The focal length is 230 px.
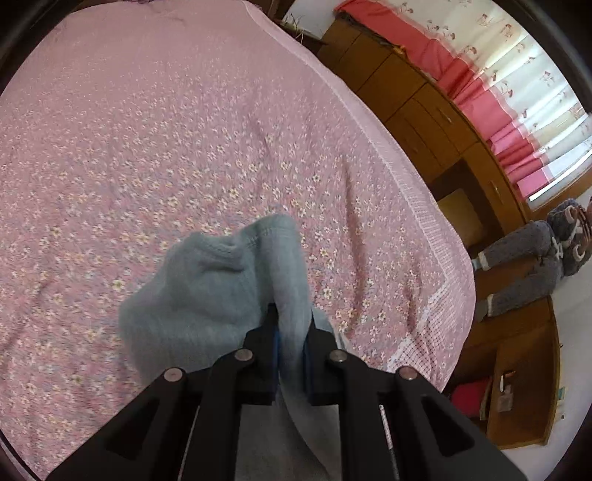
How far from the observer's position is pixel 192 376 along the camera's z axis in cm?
6.6

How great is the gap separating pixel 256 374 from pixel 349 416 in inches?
1.41

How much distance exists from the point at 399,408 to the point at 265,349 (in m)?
0.054

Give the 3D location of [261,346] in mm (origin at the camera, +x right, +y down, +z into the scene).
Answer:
(-10, 38, 85)

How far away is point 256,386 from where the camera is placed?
0.216 feet

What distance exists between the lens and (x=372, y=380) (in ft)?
0.206

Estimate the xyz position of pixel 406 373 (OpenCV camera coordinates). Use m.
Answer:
(0.042, 0.043, 0.063)

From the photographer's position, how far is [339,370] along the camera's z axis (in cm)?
7.0

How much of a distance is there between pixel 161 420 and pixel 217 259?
0.092 meters

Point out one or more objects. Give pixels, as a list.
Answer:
- person [537,259]
- pants [207,292]
- bed [148,148]

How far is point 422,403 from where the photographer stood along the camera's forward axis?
0.168 feet

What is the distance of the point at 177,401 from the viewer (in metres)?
0.052

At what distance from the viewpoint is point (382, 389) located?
0.060 meters

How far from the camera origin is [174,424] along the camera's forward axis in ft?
0.148
